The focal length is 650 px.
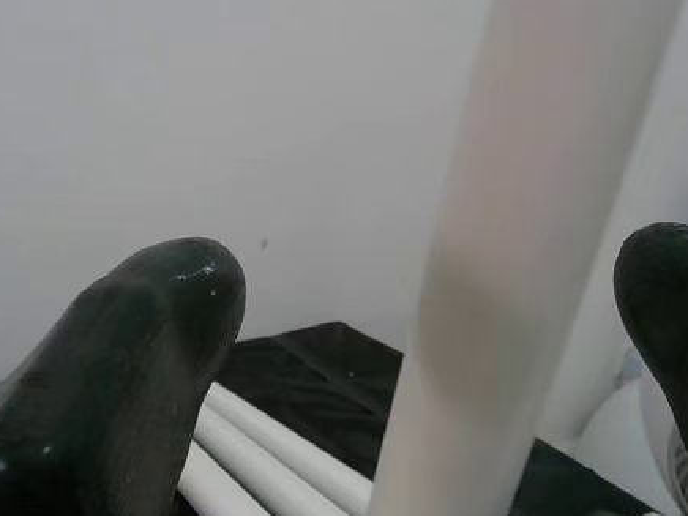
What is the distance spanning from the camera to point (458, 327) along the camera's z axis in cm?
10.3

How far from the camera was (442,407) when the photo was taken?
108mm

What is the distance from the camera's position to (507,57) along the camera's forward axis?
9.0 cm

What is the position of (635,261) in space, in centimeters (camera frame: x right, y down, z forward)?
(4.3, 0.0, 9.3)

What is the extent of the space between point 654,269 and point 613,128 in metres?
0.021

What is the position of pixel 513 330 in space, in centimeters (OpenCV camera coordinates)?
(2.6, 1.1, 9.9)

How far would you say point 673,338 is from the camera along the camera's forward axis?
8.3 centimetres

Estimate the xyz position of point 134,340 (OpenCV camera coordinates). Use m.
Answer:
(-0.022, 0.009, 0.070)

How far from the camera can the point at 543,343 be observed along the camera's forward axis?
0.099 meters

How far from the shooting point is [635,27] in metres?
0.081

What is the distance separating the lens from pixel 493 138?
0.305 ft

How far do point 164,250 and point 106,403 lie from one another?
0.032 metres

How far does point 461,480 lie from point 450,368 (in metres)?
0.019

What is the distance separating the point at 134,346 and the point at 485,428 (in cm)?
5.9

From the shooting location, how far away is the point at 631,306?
0.303 feet

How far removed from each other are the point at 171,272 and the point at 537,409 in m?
0.063

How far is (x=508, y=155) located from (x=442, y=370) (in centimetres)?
3.7

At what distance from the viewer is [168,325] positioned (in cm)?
7.7
